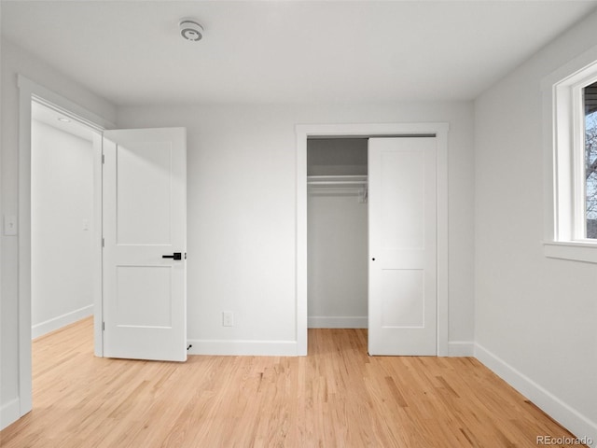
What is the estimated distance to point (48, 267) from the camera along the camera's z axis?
3.97 m

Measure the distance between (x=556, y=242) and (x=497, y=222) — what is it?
2.27 feet

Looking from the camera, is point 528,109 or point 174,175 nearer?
point 528,109

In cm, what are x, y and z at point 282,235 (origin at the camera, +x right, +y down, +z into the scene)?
(-16, 11, 323)

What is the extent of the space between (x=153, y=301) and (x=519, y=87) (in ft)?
11.5

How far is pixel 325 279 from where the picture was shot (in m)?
4.09

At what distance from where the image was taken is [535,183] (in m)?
2.32

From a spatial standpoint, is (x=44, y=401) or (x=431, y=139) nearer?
(x=44, y=401)

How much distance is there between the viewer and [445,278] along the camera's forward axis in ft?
10.4

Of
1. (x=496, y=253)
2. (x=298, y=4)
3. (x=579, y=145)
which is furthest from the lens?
(x=496, y=253)

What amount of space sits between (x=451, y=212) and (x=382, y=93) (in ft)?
4.22

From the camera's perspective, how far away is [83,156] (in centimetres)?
453

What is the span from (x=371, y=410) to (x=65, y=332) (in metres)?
3.61

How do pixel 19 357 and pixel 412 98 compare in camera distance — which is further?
pixel 412 98

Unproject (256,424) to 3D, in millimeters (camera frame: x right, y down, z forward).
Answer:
(-258, 1242, 2064)

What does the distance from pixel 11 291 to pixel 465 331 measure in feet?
11.8

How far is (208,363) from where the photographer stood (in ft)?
9.87

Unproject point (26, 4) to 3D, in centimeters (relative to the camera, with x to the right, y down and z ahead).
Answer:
(-144, -117, 176)

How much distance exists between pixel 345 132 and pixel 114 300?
2702mm

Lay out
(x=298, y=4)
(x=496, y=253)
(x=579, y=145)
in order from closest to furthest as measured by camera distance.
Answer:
(x=298, y=4), (x=579, y=145), (x=496, y=253)

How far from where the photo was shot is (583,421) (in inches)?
74.5

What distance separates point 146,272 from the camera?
3.07 metres

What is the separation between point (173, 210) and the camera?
3033 millimetres
